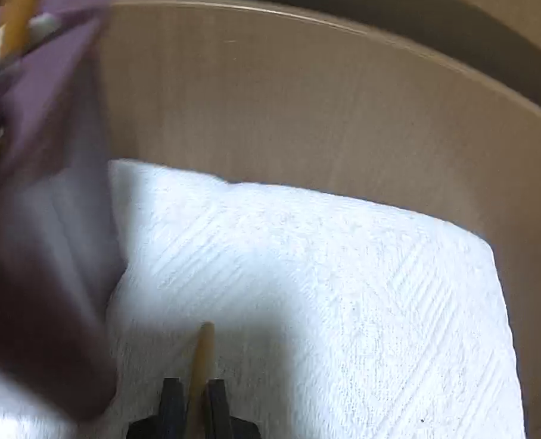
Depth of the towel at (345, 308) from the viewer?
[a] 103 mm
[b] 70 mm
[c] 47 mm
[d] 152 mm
d
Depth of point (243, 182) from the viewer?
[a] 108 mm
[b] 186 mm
b
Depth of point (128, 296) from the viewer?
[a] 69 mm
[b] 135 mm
b
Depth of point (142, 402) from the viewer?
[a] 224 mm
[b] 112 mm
b
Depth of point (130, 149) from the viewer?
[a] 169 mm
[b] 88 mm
a
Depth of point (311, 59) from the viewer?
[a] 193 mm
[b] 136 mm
b
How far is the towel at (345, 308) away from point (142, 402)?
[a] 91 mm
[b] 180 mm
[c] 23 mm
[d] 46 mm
a
